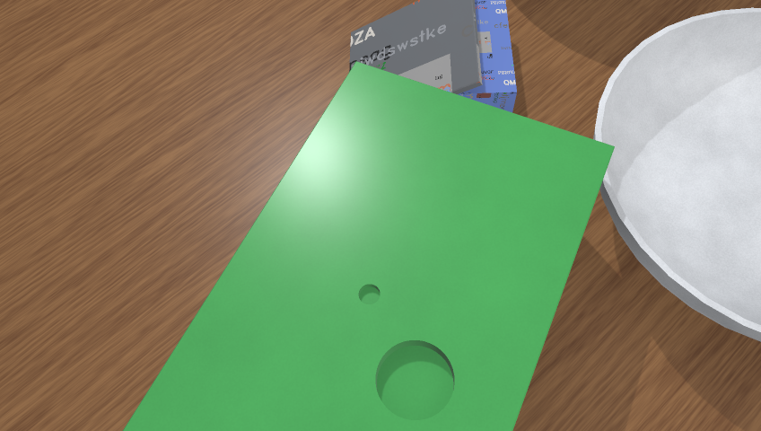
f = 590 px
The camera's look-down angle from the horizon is 62 degrees.
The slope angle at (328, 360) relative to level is 0 degrees.
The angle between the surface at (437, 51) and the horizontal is 29 degrees.
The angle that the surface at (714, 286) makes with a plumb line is 61 degrees.
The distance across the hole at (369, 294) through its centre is 0.3 inches.
